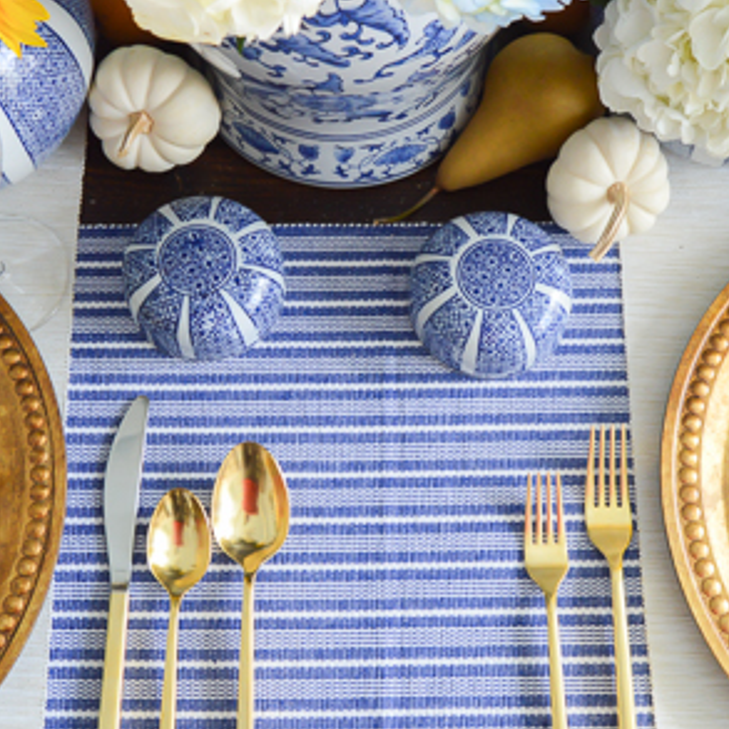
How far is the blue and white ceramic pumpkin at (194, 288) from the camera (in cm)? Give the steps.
Edges: (123, 277), (284, 277)
Actual size ≈ 11.1 cm
Size in pixels = 284 - 123 = 161 px
Focal length ≈ 990 px
Depth = focal length * actual size / size in pixels = 990 * 11.1 / 161 = 68.3 cm
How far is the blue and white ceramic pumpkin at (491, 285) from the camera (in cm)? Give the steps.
Edges: (490, 212), (490, 378)
Actual size ≈ 11.3 cm
Size in pixels = 378 - 212 = 166 px
Depth = focal length * actual size / size in pixels = 990 * 11.3 / 166 = 67.4 cm
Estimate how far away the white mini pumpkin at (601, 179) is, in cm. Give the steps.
Edges: (653, 136), (563, 228)
Actual size ≈ 9.3 cm
Size in pixels = sqrt((653 - 563)^2 + (228 - 136)^2) = 129 px
Depth = focal length * actual size / size in pixels = 990 * 9.3 / 129 = 71.4 cm
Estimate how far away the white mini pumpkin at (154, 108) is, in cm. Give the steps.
Edges: (89, 106), (219, 106)
Actual size ≈ 9.6 cm
Size in pixels = 219 - 89 = 130 px
Depth = focal length * actual size / size in pixels = 990 * 9.6 / 130 = 73.1 cm
